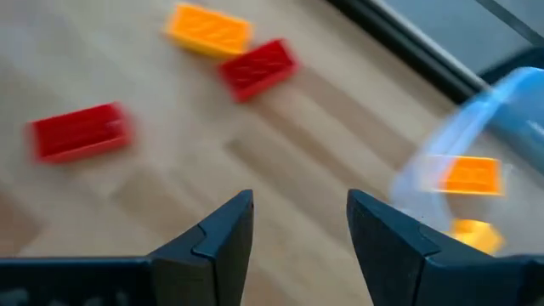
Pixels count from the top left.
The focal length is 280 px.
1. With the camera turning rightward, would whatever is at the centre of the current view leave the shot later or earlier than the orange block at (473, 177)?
earlier
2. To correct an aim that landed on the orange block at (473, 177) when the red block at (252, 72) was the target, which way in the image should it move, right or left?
left
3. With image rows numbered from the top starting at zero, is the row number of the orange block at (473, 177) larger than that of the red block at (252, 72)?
yes
